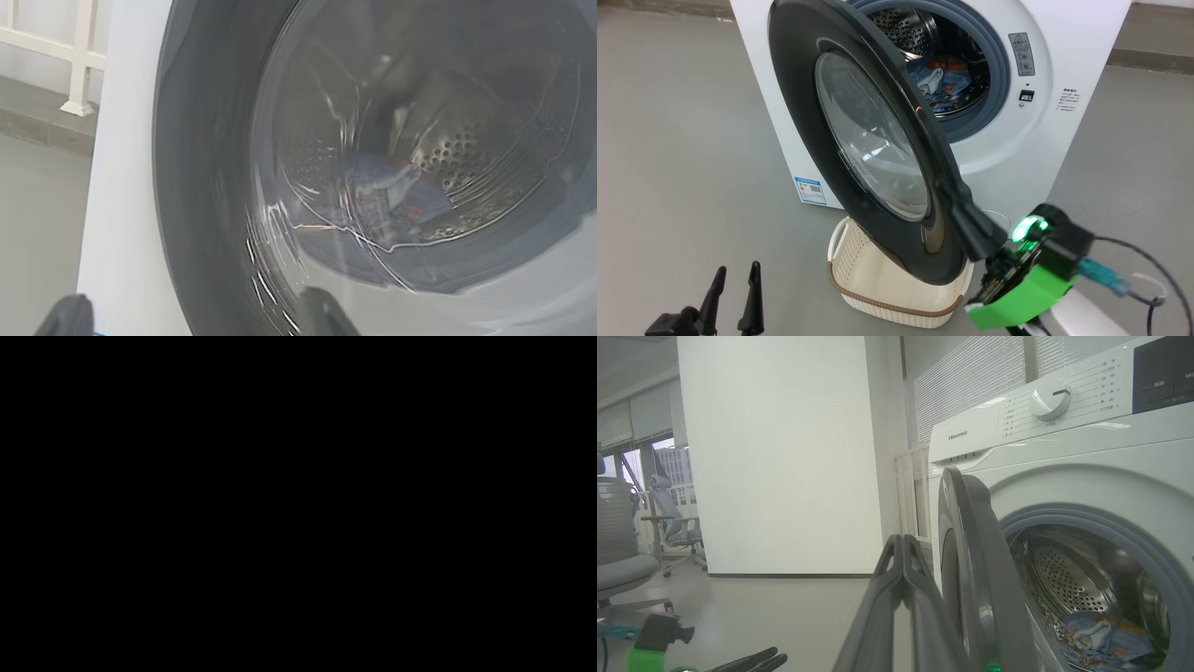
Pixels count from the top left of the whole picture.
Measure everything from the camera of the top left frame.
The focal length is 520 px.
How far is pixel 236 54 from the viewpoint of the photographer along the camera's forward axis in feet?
1.426

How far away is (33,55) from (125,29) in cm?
91.3

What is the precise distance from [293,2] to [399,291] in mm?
304

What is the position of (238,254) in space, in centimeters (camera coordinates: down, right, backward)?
(8.3, -5.6, -47.8)

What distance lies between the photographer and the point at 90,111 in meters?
1.217

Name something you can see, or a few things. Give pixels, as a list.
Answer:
- glass bowl (484,140)

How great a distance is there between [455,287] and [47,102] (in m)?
1.093

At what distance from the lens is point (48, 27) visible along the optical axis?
1.152 metres

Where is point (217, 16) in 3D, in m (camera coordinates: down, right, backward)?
(-0.121, -0.065, -0.417)

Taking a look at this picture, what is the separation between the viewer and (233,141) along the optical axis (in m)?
0.461

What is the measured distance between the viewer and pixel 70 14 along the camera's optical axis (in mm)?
1139

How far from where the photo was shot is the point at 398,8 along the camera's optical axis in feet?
1.489

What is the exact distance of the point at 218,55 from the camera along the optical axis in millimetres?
431

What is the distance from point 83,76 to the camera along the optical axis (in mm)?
1200
